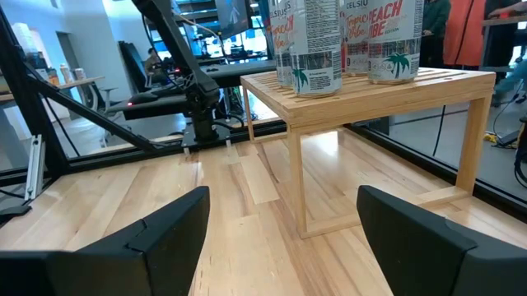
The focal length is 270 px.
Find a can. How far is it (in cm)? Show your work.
Pixel: (396, 15)
Opposite edges: (369, 41), (420, 42)
Span in pixels = √((420 - 369)² + (42 - 41)²) = 51 px
Physical span ≈ 5.5 cm
Depth = focal length · physical span / span in pixels = 270 · 5.5 / 51 = 29.1 cm
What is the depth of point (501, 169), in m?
1.981
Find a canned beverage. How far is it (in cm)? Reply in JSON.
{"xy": [356, 57], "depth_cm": 38.9}
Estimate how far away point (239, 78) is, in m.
1.068
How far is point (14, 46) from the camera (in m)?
0.541
